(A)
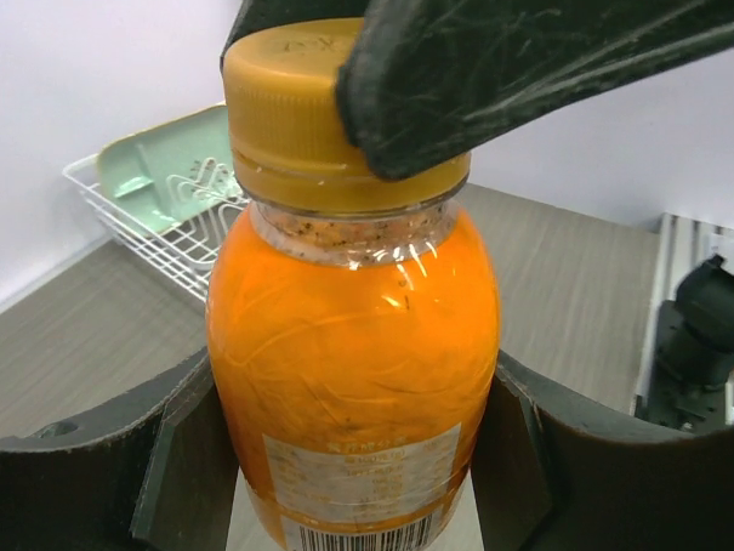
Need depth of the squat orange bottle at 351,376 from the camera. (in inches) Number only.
3.2
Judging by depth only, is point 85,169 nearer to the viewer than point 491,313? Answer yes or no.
no
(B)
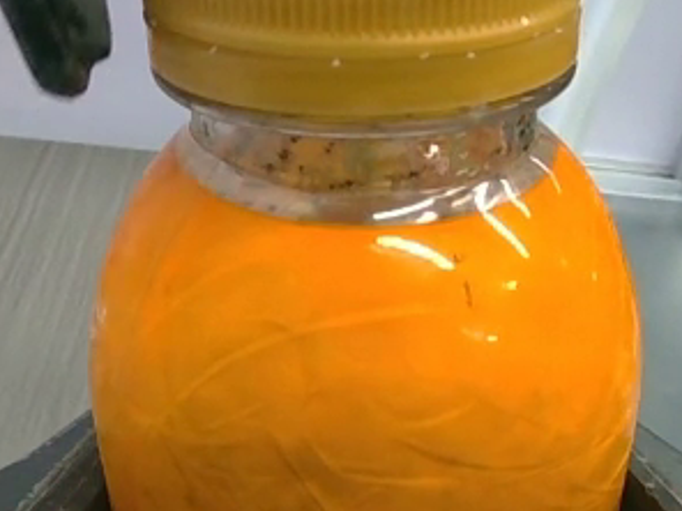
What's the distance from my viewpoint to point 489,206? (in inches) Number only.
3.3
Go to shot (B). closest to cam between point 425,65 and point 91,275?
point 425,65
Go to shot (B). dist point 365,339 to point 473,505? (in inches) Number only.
0.8
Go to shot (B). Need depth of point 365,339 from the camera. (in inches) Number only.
3.1
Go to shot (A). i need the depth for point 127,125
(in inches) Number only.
27.6
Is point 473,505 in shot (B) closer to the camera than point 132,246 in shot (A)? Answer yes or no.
yes
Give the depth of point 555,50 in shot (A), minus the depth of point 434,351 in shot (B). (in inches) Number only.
-0.8
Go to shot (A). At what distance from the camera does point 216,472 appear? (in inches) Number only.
4.1
